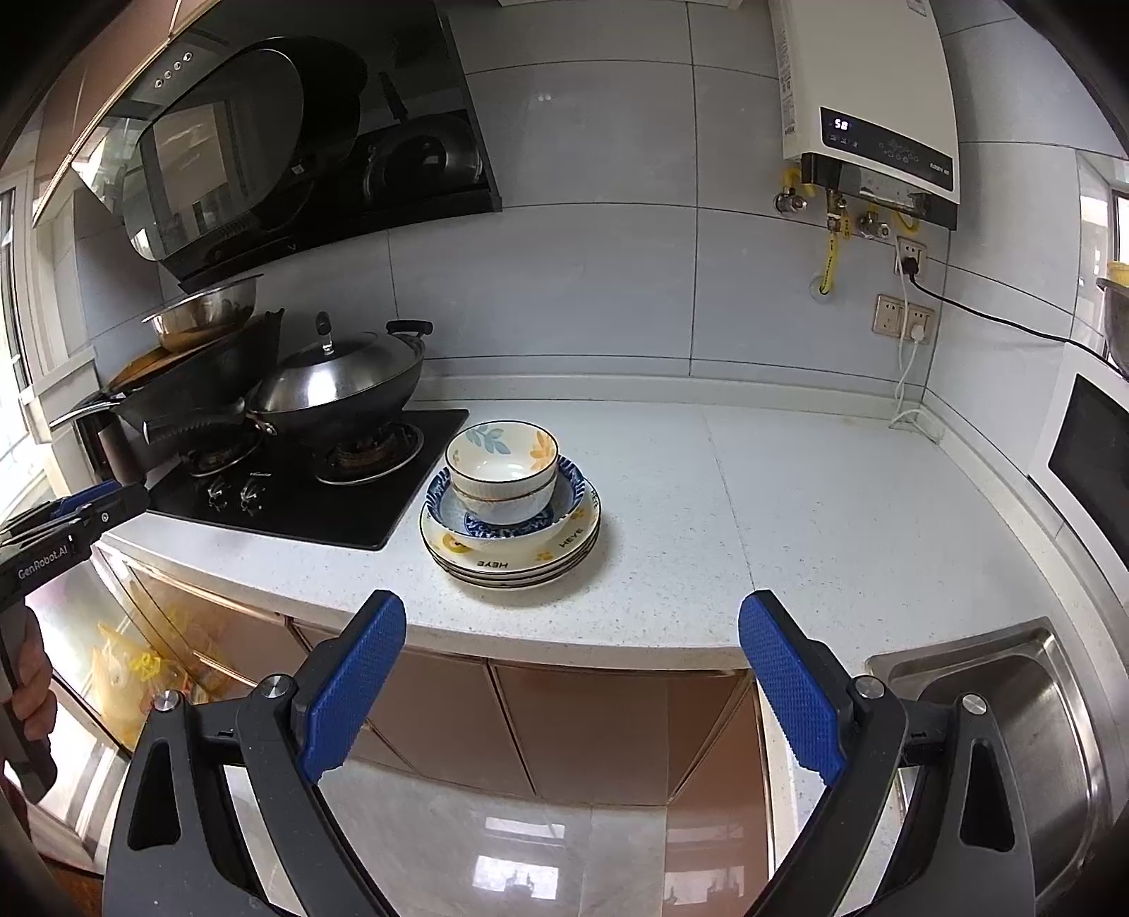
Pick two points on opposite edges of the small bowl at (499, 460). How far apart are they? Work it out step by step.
Physical size ≈ 11.5 cm
Edge pixels: (448, 465), (558, 455)
Size in pixels = sqrt((558 - 448)^2 + (465 - 455)^2) = 110 px
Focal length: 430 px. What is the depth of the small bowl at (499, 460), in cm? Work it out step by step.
Depth = focal length * physical size / size in pixels = 430 * 11.5 / 110 = 45.0 cm
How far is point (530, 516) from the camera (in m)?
0.434
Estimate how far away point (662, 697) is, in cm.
43.2
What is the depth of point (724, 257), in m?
0.682
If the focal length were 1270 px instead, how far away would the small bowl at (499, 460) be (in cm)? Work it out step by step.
Depth = focal length * physical size / size in pixels = 1270 * 11.5 / 110 = 132.8 cm
